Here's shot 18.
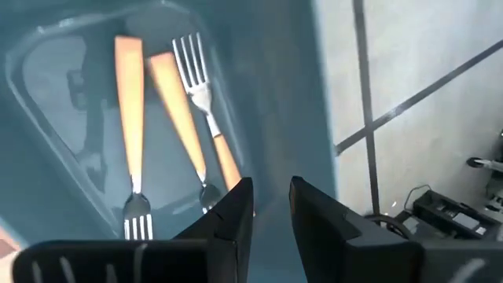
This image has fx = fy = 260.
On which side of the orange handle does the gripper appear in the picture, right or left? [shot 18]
right
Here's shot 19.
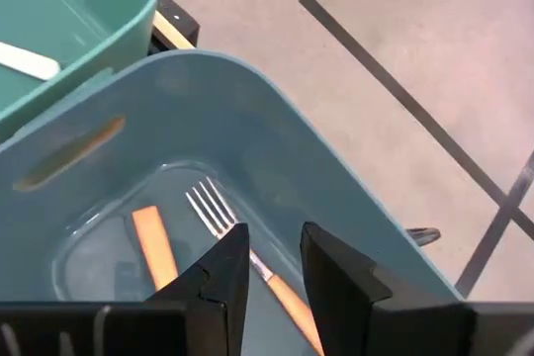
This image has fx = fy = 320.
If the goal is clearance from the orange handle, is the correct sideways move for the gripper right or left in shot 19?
right
